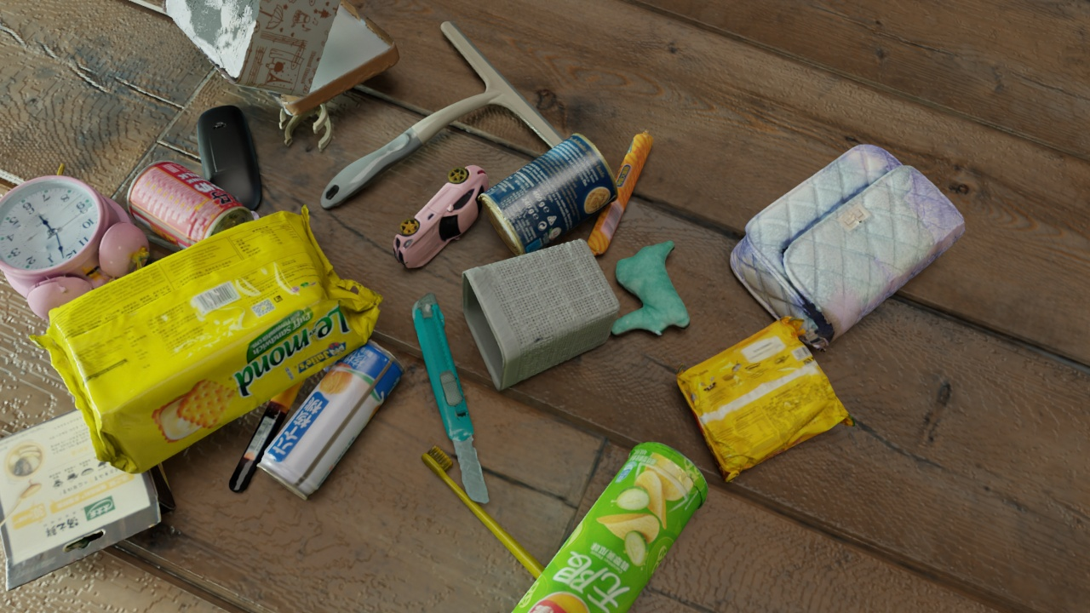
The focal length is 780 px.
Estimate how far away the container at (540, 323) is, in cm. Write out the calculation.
Opposite edges: (472, 335), (604, 276)
True size parallel to the image plane ≈ 12.8 cm
Apparent size = √((604 − 472)² + (335 − 276)²) = 145 px
Distance = focal length × true size / apparent size = 780 × 12.8 / 145 = 68.9 cm
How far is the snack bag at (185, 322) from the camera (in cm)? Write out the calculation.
Opposite edges: (95, 454), (381, 297)
True size parallel to the image plane ≈ 26.7 cm
Apparent size = √((381 − 95)² + (454 − 297)²) = 326 px
Distance = focal length × true size / apparent size = 780 × 26.7 / 326 = 63.9 cm
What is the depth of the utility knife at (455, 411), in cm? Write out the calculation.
Opposite edges: (422, 297), (477, 502)
True size parallel to the image plane ≈ 18.7 cm
Apparent size = √((477 − 422)² + (502 − 297)²) = 212 px
Distance = focal length × true size / apparent size = 780 × 18.7 / 212 = 68.8 cm
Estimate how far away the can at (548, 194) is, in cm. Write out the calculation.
Opposite edges: (496, 231), (605, 160)
True size parallel to the image plane ≈ 12.3 cm
Apparent size = √((605 − 496)² + (231 − 160)²) = 130 px
Distance = focal length × true size / apparent size = 780 × 12.3 / 130 = 73.8 cm
